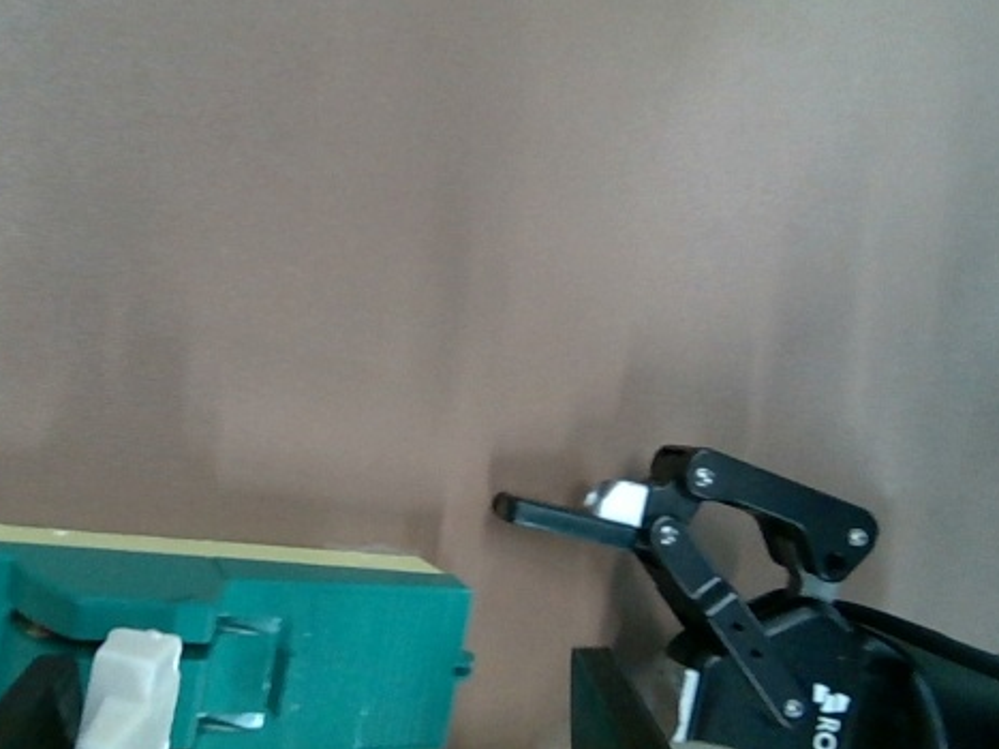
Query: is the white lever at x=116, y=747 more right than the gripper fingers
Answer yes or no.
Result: No
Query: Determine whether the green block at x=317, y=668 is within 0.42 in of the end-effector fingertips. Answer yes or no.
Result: No
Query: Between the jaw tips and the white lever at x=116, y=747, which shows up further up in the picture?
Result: The jaw tips
